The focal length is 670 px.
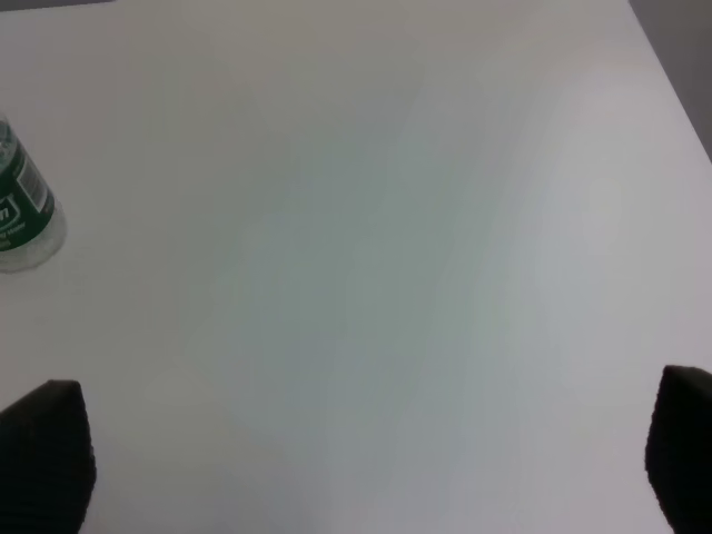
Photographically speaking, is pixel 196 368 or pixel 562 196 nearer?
pixel 196 368

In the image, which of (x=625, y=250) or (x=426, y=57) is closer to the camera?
(x=625, y=250)

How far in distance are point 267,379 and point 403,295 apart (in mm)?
99

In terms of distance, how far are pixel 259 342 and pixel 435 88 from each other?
25.9 centimetres

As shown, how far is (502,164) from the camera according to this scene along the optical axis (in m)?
0.483

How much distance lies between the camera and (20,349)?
1.304 feet

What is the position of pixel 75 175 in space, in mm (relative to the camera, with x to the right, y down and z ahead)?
(-197, -68, 478)

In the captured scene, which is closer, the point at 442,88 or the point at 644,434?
the point at 644,434

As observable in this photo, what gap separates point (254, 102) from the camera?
1.711 ft

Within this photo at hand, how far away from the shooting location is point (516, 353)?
393mm

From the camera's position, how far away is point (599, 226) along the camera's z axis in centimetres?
44.9

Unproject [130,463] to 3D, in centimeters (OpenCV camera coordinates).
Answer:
(-11.7, 10.1, 35.5)

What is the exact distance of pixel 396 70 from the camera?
0.544 meters

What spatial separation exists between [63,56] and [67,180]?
0.139 meters

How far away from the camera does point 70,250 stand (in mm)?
440

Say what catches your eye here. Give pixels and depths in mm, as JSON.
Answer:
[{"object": "bottle", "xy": [19, 213], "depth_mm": 388}]

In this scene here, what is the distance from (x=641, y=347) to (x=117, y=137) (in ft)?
1.265

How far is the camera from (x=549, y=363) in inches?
15.30
